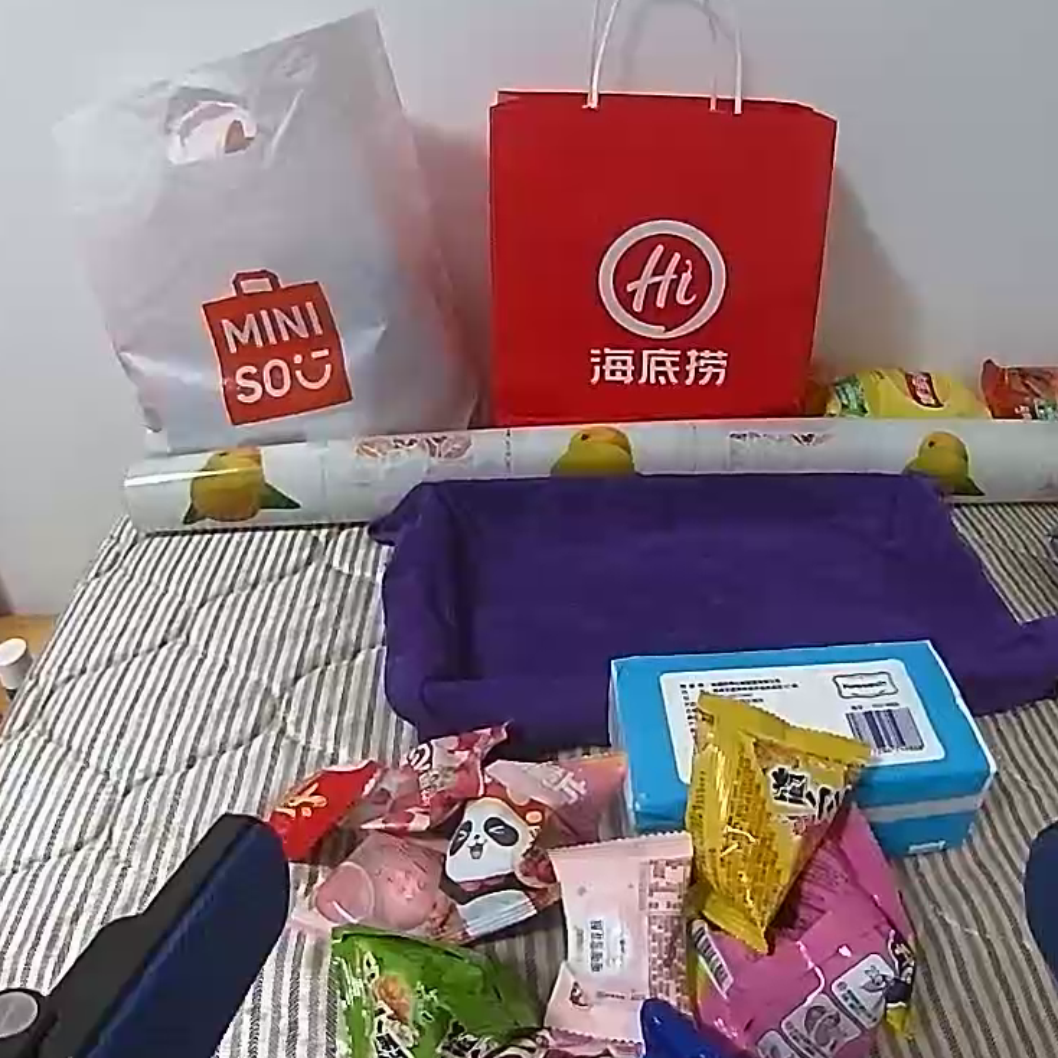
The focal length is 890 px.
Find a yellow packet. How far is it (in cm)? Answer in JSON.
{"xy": [763, 825], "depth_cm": 29.7}
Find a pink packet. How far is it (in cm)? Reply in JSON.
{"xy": [820, 983], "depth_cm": 27.1}
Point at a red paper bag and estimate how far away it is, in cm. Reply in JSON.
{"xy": [662, 263], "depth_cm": 56.0}
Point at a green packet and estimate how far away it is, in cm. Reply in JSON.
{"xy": [417, 1005], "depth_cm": 25.7}
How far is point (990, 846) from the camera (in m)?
0.39
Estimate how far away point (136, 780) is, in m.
0.38
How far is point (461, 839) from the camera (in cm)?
33.1
